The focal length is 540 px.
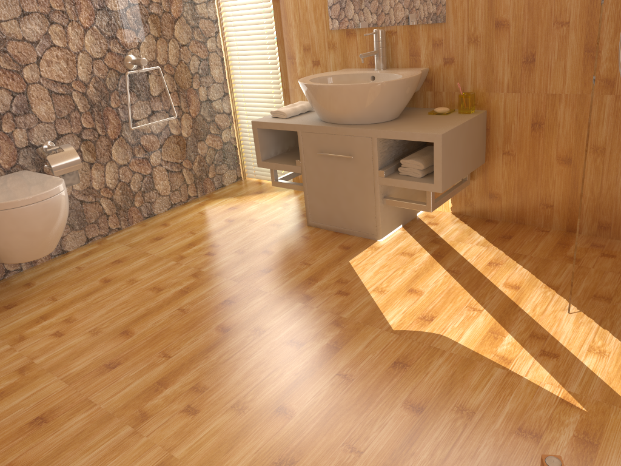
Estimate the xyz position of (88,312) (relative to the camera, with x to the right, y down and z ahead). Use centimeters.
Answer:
(-96, 35, 233)

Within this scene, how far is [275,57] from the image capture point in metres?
3.35

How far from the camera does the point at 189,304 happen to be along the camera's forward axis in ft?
7.60

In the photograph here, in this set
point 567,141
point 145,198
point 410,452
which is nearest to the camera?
point 410,452

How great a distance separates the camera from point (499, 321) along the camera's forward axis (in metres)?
1.98

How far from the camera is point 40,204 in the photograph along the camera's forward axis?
2272 mm

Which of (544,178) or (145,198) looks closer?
(544,178)

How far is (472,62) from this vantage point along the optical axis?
260 centimetres

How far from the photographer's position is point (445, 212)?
9.78 feet

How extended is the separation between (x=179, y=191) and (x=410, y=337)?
2.05 meters

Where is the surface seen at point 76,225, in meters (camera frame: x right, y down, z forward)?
(-1.29, -0.04, 2.96)

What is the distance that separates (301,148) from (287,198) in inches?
27.2

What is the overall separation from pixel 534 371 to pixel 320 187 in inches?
58.0

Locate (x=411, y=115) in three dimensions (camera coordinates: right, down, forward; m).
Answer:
(0.51, -0.59, 2.70)

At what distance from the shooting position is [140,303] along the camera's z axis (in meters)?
2.36

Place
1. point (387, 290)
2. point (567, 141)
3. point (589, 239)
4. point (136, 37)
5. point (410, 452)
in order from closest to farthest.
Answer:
point (410, 452) → point (589, 239) → point (387, 290) → point (567, 141) → point (136, 37)

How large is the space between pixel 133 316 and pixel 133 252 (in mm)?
701

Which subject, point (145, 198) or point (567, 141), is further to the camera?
point (145, 198)

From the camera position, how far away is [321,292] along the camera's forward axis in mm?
2302

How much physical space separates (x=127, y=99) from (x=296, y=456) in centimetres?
221

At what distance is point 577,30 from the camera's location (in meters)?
2.27

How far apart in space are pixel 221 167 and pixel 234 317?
1756 millimetres

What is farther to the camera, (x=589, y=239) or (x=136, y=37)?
(x=136, y=37)
